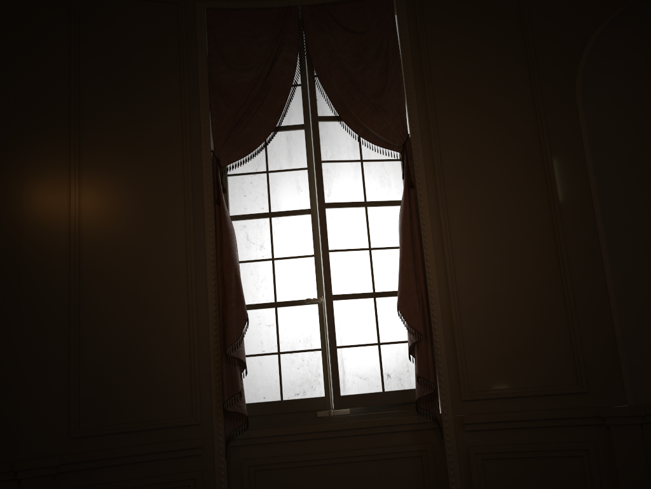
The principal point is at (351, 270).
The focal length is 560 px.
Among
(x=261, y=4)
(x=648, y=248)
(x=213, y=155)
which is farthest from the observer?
(x=261, y=4)

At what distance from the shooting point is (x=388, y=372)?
3624 millimetres

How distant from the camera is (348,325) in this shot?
11.9 feet

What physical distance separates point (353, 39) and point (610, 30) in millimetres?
1615

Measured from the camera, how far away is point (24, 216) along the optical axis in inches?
127

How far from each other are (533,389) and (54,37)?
359 cm

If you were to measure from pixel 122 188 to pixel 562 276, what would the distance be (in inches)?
106

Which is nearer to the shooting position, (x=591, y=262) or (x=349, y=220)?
(x=591, y=262)

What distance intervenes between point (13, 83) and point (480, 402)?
334cm

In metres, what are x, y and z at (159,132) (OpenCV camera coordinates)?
(-1.23, -0.89, 3.62)

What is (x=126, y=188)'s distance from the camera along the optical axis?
3489 millimetres

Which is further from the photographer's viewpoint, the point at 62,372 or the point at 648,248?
the point at 648,248

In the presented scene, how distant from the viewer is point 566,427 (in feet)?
10.3

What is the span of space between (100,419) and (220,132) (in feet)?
6.27

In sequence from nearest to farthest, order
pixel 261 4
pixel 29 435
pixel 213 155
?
pixel 29 435, pixel 213 155, pixel 261 4

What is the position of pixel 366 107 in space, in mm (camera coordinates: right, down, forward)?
(100, -1089, 3766)

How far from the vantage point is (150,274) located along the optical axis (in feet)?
11.3

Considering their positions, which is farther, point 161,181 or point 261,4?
point 261,4

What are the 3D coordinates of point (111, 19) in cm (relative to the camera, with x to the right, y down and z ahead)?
(-156, -163, 367)

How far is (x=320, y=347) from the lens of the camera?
12.2ft

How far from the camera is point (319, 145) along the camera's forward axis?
3823 millimetres

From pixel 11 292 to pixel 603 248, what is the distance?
10.9ft

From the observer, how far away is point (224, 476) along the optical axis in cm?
331
